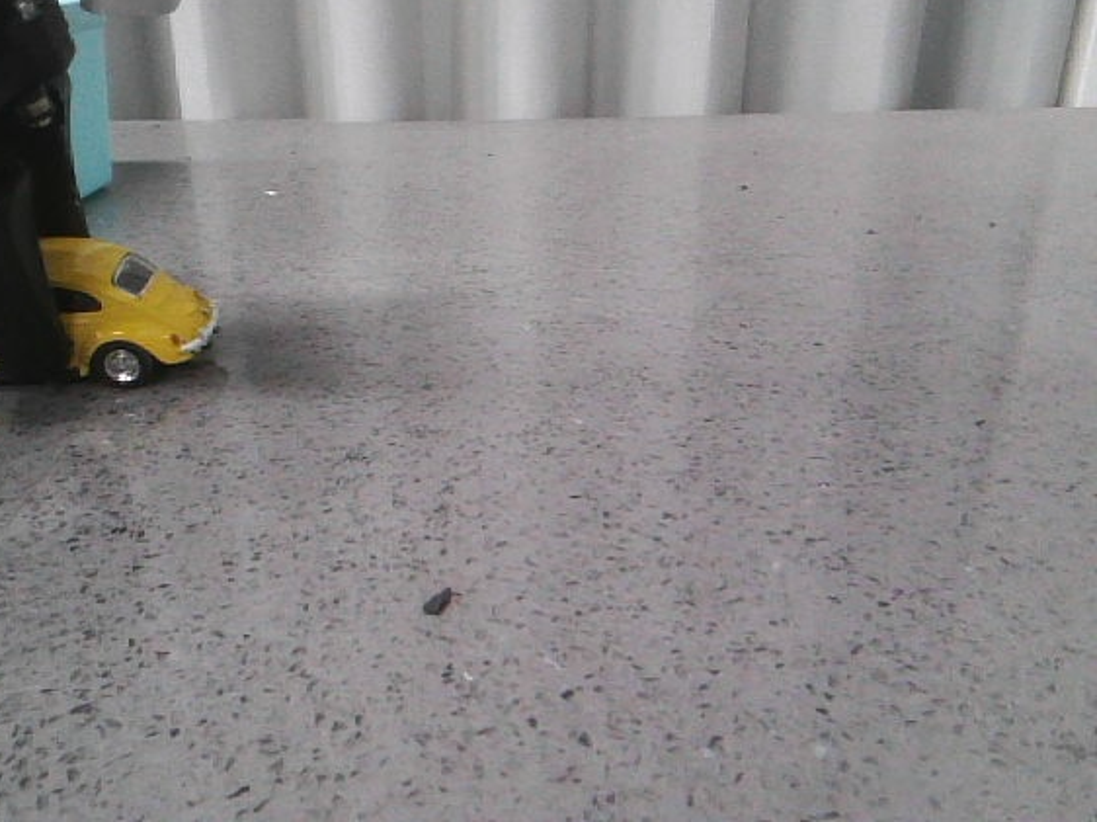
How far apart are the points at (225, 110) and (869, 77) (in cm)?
48.2
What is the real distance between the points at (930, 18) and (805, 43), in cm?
12.2
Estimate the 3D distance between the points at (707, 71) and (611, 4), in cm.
10.9
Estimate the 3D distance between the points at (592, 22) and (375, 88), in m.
0.195
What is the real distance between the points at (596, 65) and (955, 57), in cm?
28.0
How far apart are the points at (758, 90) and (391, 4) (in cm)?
30.7
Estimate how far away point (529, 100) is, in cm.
71.4
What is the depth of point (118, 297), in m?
0.305
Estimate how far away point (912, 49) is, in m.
0.794
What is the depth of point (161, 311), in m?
0.313
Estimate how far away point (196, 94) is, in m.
0.723
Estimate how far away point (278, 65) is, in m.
0.773
